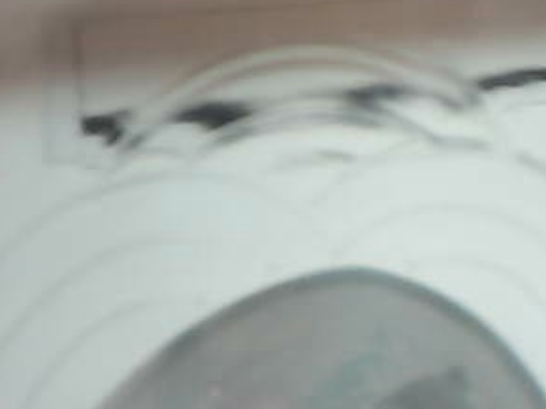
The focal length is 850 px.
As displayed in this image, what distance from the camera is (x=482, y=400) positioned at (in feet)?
0.85

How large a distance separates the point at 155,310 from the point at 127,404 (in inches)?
1.37

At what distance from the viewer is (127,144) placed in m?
0.36

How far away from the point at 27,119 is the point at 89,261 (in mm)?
94

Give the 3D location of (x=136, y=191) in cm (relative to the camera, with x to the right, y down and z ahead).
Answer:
(-5.0, -0.5, 33.3)

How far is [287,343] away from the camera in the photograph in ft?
0.91

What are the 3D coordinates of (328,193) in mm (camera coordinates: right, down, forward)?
(21, -4, 329)

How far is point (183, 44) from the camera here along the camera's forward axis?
41.8cm

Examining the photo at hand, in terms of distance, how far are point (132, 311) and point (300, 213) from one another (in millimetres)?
71

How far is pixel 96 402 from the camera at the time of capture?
26.0 cm

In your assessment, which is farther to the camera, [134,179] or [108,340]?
[134,179]

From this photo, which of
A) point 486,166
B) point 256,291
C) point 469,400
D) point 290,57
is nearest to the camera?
point 469,400

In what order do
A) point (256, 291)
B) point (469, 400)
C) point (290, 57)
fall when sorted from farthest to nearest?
point (290, 57) > point (256, 291) > point (469, 400)

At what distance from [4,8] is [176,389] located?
256mm

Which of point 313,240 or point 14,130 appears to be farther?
point 14,130

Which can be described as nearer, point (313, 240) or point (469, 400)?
point (469, 400)

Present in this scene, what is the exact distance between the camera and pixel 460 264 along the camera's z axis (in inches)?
11.70

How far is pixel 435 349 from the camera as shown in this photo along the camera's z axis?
277 millimetres

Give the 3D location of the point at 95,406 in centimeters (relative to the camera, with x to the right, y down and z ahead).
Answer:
(-5.0, 5.8, 25.9)

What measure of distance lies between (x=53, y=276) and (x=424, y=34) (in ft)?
0.72

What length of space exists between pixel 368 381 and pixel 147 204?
111 millimetres

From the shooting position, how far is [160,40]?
42.1 centimetres

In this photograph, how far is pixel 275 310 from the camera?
11.26 inches
